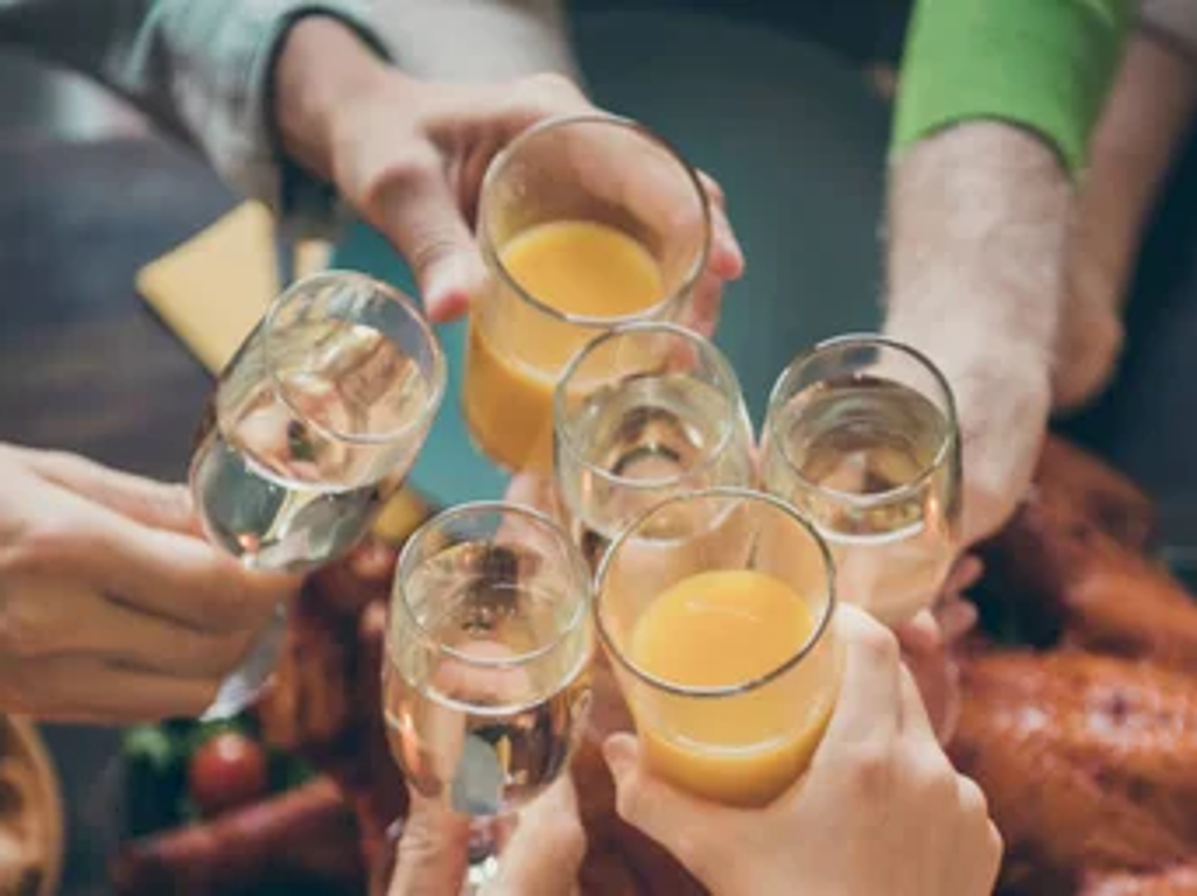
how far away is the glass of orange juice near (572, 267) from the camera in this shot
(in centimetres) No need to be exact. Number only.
94
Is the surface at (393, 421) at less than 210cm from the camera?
Yes.
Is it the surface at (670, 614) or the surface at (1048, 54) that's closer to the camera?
surface at (670, 614)
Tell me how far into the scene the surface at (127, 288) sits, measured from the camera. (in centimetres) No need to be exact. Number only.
117
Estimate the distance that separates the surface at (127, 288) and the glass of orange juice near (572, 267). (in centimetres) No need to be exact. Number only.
29
